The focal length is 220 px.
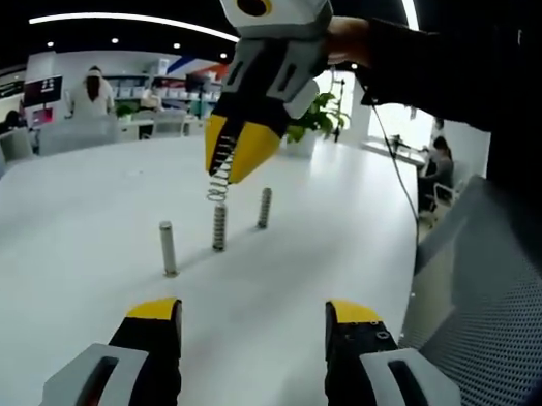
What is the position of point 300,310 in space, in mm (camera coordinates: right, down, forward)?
(28, 100, 186)

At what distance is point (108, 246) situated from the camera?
21.2 cm

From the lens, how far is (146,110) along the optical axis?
2.771m

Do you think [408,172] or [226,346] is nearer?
[226,346]

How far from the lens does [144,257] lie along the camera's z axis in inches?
8.40

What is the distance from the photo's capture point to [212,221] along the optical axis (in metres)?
0.317

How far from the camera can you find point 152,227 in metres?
0.273

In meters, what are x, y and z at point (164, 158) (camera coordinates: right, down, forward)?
(-0.346, -0.146, 0.648)

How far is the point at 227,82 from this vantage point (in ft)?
0.545

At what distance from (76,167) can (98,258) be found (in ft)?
1.680

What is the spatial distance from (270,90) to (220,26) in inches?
193.03

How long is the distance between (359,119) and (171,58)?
14.259ft

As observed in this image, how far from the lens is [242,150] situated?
153 mm

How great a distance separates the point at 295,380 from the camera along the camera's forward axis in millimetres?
118

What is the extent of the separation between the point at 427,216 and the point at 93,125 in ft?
13.494

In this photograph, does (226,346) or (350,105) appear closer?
(226,346)

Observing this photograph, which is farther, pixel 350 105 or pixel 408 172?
pixel 350 105
